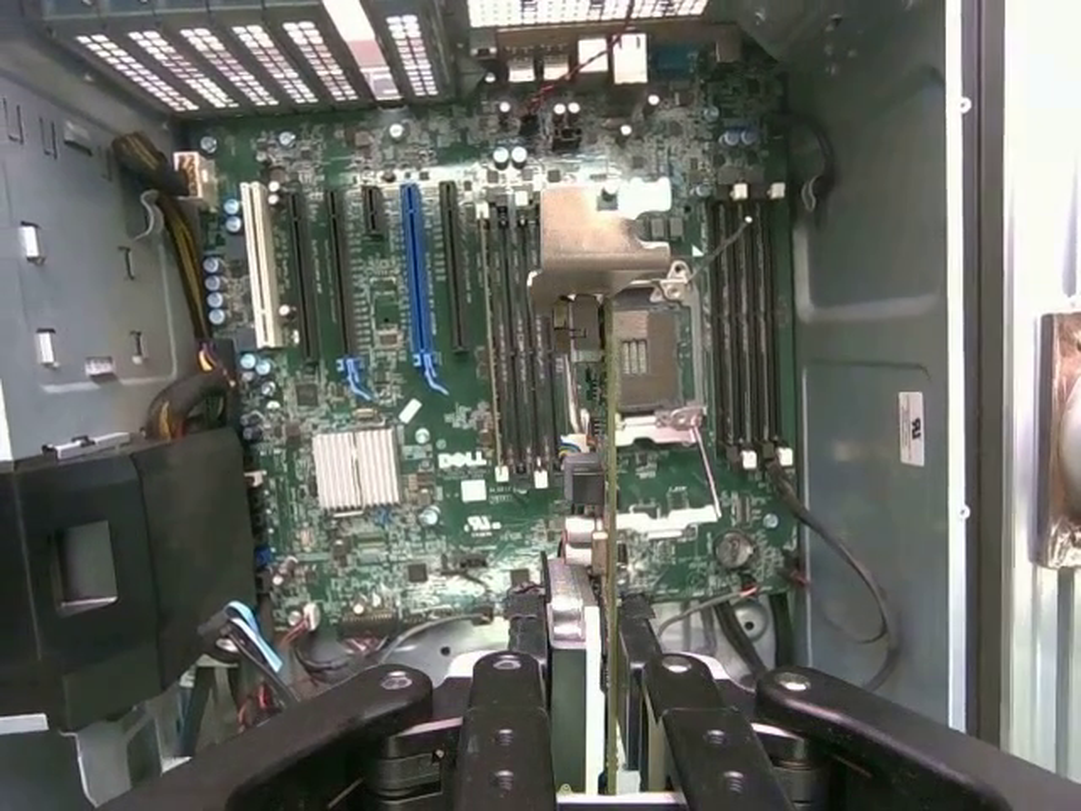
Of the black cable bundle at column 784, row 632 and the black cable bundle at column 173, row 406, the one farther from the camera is the black cable bundle at column 784, row 632.
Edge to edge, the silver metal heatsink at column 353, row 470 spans 4.5 cm.
